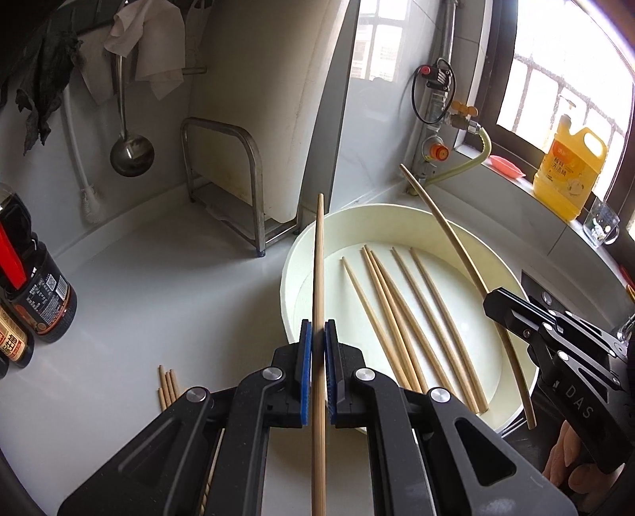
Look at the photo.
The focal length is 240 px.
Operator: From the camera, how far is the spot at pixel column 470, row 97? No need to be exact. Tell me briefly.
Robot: The spot at pixel column 470, row 97 is at a depth of 0.35 metres.
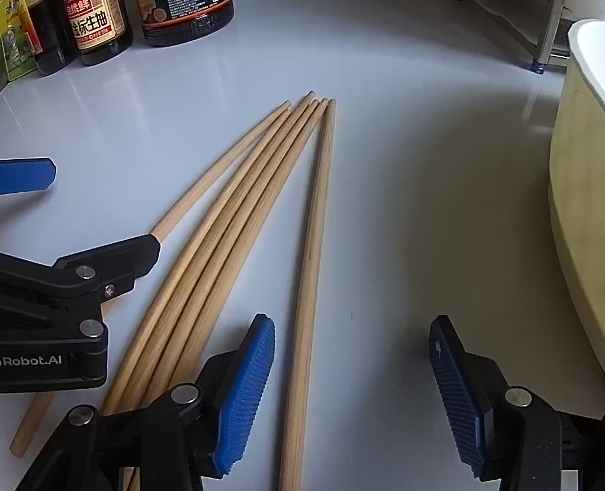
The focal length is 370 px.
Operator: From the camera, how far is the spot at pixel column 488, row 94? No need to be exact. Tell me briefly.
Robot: The spot at pixel column 488, row 94 is at a depth of 0.21 metres.
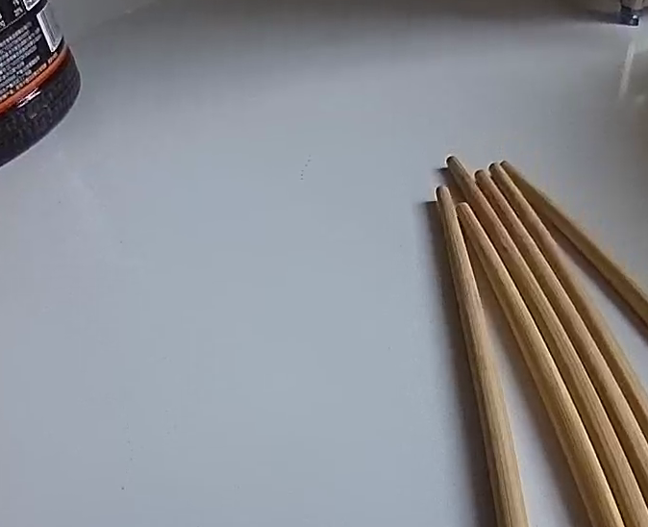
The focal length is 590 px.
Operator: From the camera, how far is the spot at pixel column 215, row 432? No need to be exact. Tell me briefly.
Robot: The spot at pixel column 215, row 432 is at a depth of 0.14 metres.
